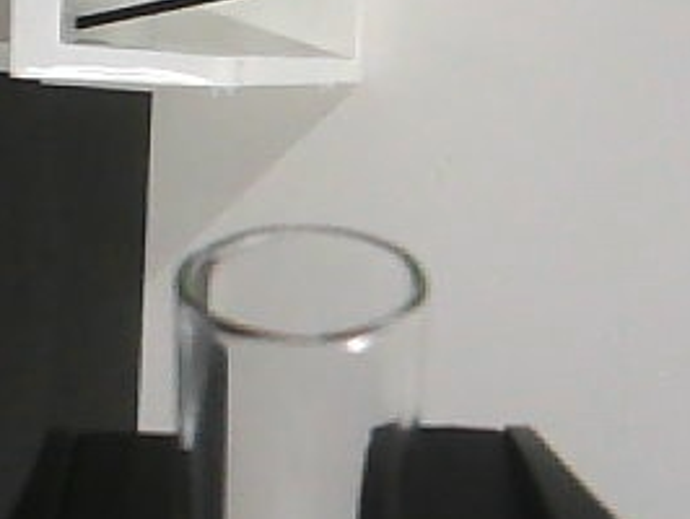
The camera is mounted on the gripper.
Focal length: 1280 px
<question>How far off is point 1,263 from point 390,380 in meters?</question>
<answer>0.479 meters.</answer>
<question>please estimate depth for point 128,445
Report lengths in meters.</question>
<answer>0.111 meters.</answer>
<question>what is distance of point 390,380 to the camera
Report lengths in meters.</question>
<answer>0.112 meters.</answer>
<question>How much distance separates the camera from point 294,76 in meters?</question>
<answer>0.604 meters.</answer>
